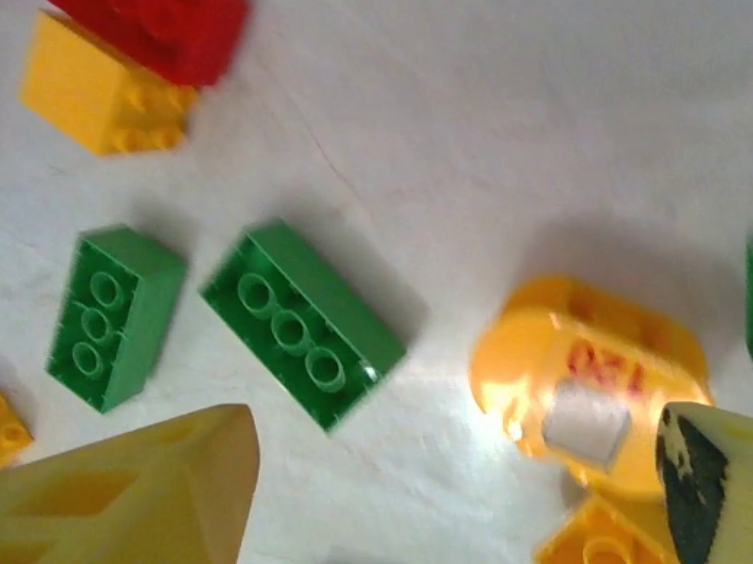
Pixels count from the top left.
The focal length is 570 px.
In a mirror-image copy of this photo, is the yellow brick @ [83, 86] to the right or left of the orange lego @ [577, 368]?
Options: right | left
right
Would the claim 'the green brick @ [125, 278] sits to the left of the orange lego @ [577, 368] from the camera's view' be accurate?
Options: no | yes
yes
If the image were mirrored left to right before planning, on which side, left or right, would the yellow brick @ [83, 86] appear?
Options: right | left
right
